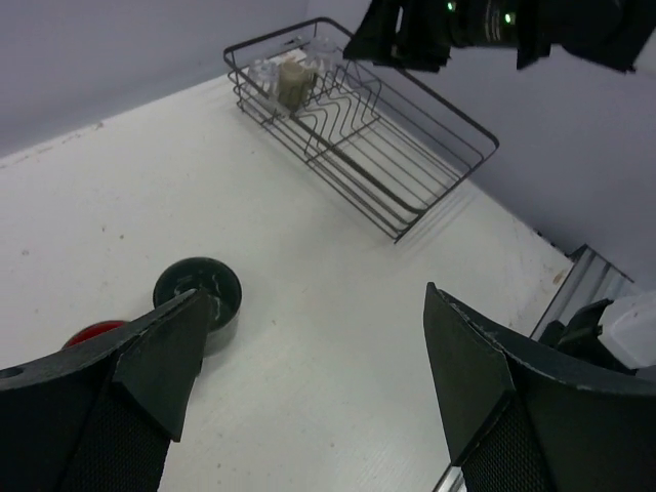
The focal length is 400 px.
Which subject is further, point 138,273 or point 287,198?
point 287,198

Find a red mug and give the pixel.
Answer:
[96, 333]

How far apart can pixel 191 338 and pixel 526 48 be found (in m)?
0.342

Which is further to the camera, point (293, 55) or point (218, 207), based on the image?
point (293, 55)

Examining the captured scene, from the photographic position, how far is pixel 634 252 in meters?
0.668

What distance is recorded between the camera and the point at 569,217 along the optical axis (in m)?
0.711

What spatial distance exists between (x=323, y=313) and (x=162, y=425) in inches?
16.93

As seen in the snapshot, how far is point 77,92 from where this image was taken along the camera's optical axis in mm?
597

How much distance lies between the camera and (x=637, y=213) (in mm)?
635

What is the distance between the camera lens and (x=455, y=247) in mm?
653

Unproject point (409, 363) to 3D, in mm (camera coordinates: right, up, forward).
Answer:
(99, -151, 527)

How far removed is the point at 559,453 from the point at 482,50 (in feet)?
2.380

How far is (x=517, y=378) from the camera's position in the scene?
0.273 feet

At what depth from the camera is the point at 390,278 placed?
0.591 m

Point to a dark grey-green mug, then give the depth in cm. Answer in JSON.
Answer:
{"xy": [220, 281], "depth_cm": 45.8}

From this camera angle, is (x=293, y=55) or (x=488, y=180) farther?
(x=293, y=55)

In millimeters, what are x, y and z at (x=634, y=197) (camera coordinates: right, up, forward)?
(475, 82, 624)

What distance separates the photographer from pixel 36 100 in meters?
0.561

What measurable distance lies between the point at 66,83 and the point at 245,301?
42.0 cm
